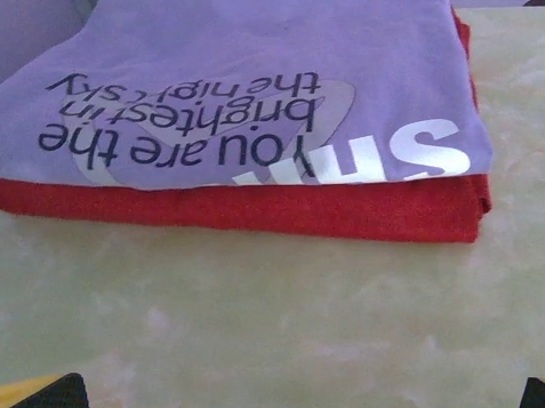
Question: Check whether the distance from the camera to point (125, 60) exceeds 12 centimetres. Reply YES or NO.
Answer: YES

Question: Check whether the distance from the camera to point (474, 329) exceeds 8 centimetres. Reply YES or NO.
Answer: YES

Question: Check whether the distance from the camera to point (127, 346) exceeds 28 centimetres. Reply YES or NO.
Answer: NO

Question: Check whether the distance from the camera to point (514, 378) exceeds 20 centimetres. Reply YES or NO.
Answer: NO

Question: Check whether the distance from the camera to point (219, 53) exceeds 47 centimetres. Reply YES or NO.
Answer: NO

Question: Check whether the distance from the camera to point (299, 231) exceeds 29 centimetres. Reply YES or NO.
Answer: NO

